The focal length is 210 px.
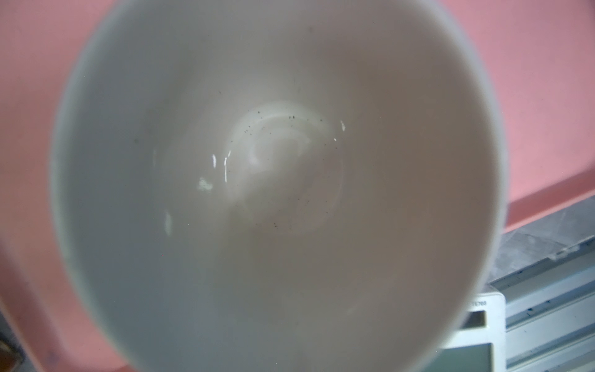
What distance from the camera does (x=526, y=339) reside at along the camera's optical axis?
148 mm

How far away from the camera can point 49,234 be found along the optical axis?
0.127 meters

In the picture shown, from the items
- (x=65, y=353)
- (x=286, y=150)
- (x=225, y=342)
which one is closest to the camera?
(x=225, y=342)

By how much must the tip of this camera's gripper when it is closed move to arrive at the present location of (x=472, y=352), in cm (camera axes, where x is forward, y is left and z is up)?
(3.6, -11.5, -4.8)

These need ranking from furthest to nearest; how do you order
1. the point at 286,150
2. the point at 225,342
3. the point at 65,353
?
the point at 65,353 > the point at 286,150 > the point at 225,342

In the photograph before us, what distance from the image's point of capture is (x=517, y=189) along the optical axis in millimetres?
129

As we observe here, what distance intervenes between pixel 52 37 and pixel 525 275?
0.328 metres

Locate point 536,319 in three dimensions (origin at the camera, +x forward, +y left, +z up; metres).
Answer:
(0.147, -0.174, -0.090)

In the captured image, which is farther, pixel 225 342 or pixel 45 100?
pixel 45 100

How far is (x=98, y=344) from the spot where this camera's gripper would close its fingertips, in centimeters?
13.9

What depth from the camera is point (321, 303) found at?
81 mm

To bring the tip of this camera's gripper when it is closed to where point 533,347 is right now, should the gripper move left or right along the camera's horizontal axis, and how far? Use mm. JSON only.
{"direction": "right", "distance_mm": 174}

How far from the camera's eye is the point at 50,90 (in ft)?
0.386

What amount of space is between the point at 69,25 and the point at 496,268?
0.292 meters

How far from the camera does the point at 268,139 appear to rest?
0.111 m

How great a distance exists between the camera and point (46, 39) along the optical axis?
11.4cm

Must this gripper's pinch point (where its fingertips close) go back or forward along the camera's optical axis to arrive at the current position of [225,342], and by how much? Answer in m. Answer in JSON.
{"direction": "back", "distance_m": 0.032}

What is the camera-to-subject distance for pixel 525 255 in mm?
138

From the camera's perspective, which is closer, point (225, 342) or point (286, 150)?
point (225, 342)

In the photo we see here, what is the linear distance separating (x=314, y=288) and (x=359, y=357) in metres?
0.029

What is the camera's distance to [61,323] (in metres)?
0.134

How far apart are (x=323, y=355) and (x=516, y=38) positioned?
0.180m

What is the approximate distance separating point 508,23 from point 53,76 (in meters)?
0.256

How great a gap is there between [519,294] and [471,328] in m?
0.053

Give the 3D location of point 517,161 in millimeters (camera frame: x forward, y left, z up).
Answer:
(127, -138, 12)

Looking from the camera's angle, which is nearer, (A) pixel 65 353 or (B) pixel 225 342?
(B) pixel 225 342

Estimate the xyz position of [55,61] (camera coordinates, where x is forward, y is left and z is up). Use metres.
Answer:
(0.116, 0.130, 0.063)
